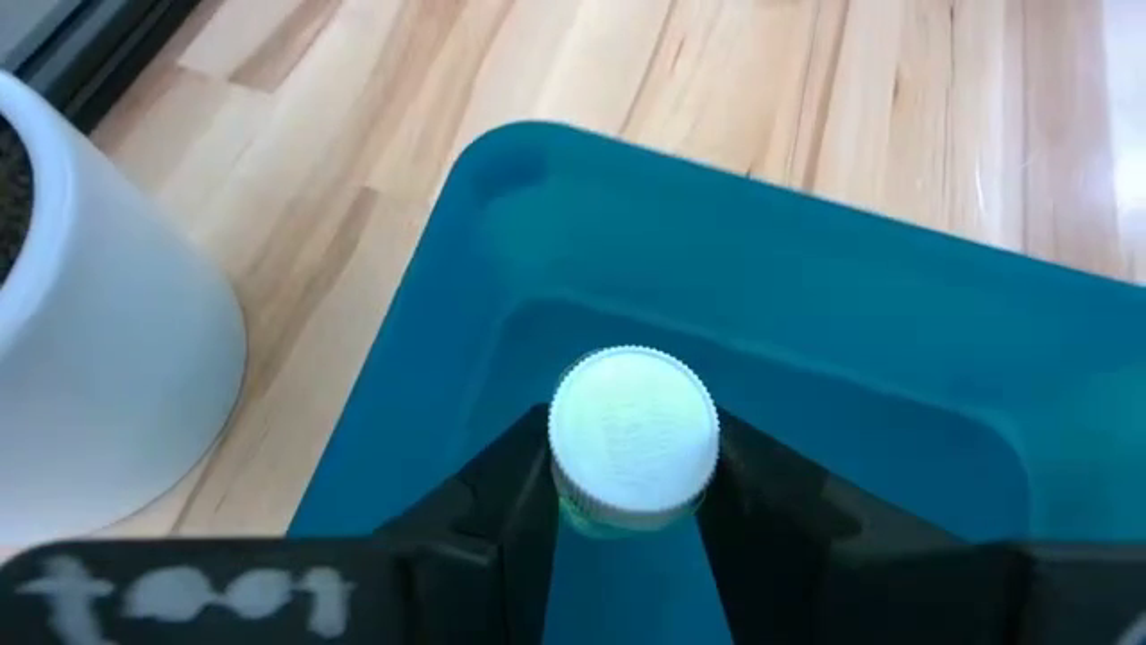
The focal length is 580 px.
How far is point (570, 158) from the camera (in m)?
0.131
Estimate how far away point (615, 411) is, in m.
0.088
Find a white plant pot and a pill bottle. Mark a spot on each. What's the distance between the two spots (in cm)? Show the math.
White plant pot: at (99, 361), depth ≈ 11.9 cm
Pill bottle: at (631, 439), depth ≈ 8.6 cm
Difference in the image plane ≈ 10.8 cm
Depth difference = 11.9 - 8.6 = 3.3 cm
Total distance = sqrt(difference in the image plane^2 + depth difference^2) = sqrt(10.8^2 + 3.3^2) = 11.3 cm
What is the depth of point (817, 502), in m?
0.067
